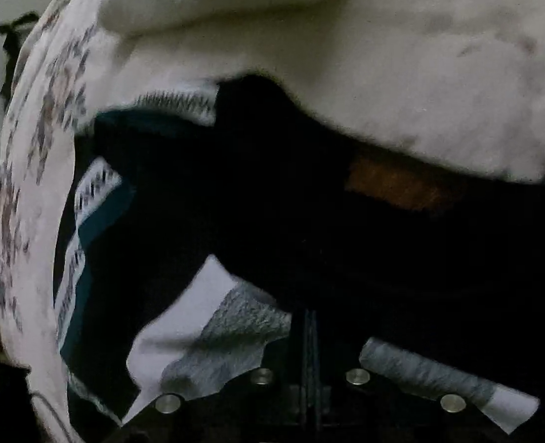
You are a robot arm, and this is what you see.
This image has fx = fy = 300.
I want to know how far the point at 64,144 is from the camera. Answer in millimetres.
I'd say 313 mm.
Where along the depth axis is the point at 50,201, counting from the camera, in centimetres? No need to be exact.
I'd estimate 31 cm.
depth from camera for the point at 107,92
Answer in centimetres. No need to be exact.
Close to 28 cm.
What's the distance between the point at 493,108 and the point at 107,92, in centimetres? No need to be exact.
I get 34 cm.
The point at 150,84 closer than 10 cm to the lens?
nope
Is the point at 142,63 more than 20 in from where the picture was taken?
nope
